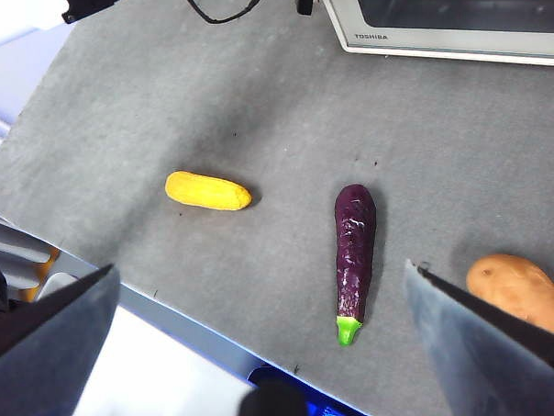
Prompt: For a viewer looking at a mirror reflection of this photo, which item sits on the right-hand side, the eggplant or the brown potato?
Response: the eggplant

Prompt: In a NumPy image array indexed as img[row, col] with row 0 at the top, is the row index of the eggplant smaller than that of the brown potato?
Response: yes

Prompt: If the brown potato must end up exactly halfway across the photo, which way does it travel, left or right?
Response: left

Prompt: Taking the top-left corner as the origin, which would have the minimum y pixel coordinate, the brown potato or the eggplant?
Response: the eggplant

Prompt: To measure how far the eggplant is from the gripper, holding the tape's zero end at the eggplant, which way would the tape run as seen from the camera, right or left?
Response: left

